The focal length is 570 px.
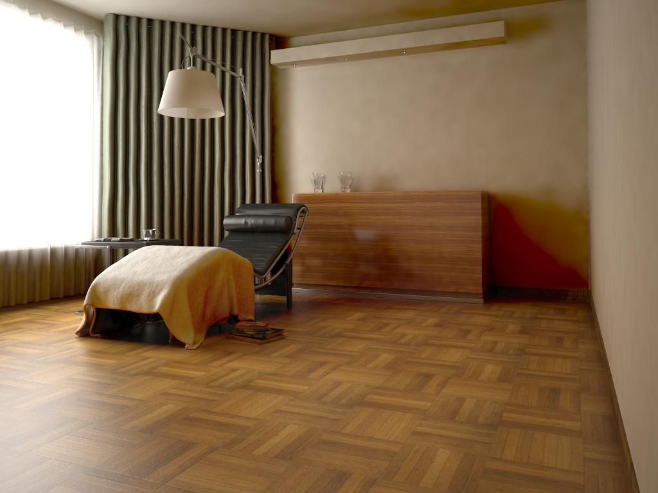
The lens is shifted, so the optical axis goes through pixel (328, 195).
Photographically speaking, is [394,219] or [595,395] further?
[394,219]

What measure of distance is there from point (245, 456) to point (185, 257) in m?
1.81

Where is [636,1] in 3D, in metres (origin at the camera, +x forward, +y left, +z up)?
(1.24, -0.67, 0.42)

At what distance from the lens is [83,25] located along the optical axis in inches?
196

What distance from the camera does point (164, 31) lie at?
5.18 metres

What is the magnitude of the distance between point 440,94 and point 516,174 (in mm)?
973

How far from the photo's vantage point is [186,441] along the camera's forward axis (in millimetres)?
1815

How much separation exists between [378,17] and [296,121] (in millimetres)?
1282

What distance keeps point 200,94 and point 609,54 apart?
8.21ft

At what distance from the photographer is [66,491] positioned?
1.50 m

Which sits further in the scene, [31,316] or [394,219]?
[394,219]

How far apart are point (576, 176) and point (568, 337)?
1.79 metres

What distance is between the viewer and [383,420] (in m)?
2.00

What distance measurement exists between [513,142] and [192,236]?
3006 mm

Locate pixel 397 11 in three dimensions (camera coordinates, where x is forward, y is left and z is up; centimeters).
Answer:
(495, -60, 160)

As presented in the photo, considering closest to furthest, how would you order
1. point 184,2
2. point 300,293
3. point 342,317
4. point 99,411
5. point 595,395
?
point 99,411
point 595,395
point 342,317
point 184,2
point 300,293

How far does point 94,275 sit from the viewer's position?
193 inches

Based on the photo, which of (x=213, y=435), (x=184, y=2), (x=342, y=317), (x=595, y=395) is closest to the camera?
(x=213, y=435)

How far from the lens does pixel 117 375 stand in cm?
254

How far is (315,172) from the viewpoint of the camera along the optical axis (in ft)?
18.2

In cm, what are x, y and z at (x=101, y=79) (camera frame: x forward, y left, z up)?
(504, 202, 103)

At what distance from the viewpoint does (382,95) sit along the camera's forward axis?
530 cm

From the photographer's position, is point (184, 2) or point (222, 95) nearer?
point (184, 2)
